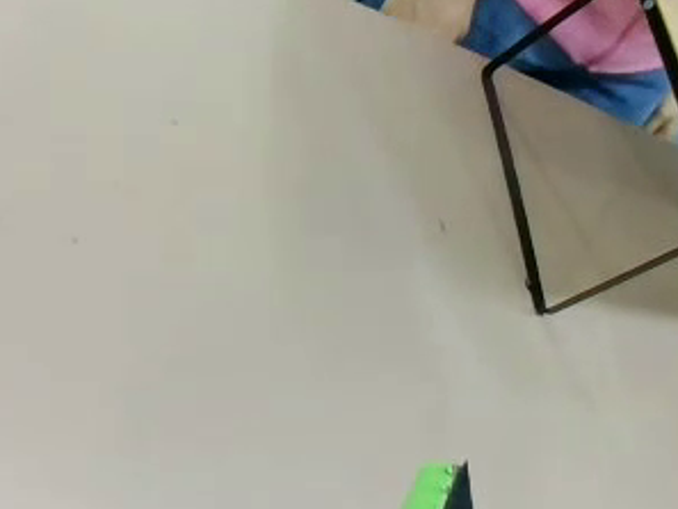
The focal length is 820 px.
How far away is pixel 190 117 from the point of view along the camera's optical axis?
1.593 ft

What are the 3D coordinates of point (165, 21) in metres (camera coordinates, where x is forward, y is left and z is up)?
(0.503, 0.111, 0.148)

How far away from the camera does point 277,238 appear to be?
0.490 m

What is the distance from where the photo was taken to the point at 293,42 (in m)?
0.565

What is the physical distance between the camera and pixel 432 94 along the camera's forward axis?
633 millimetres

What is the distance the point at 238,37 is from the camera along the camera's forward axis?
0.537 meters

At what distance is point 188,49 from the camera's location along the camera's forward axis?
50.7cm

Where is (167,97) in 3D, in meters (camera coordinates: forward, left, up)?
(0.481, 0.103, 0.095)

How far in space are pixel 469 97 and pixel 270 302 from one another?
28.6 cm

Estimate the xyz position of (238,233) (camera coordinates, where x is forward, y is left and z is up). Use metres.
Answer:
(0.476, 0.058, 0.012)

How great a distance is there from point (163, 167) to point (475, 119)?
0.292m

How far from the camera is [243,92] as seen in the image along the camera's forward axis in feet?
1.707

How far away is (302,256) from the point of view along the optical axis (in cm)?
49.7

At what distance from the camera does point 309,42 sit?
0.575 metres
